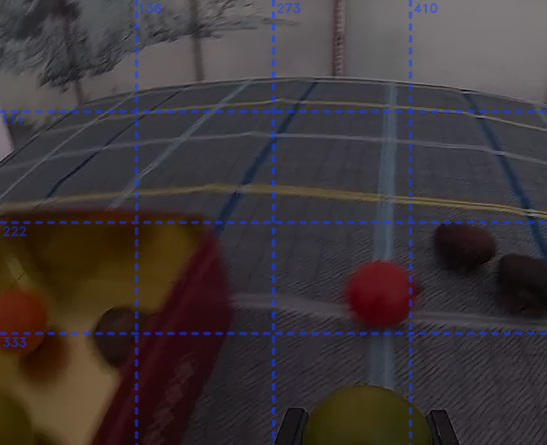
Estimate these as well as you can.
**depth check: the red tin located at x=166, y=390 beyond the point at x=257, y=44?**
no

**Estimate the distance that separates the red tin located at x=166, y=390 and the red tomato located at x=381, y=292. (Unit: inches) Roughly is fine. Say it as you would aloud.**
four inches

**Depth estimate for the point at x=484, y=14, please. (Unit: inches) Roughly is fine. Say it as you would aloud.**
twenty-eight inches

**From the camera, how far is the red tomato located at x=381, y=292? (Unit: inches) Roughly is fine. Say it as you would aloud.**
seven inches

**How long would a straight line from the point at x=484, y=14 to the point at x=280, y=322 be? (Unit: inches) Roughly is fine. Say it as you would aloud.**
thirty-three inches

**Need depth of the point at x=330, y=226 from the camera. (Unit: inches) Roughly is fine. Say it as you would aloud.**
ten inches

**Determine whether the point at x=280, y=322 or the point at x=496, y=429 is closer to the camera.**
the point at x=496, y=429

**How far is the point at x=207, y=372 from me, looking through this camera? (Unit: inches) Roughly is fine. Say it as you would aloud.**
six inches

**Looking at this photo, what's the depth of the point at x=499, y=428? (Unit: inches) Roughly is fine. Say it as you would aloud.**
five inches

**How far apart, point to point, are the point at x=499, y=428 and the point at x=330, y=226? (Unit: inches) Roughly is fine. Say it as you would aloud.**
six inches

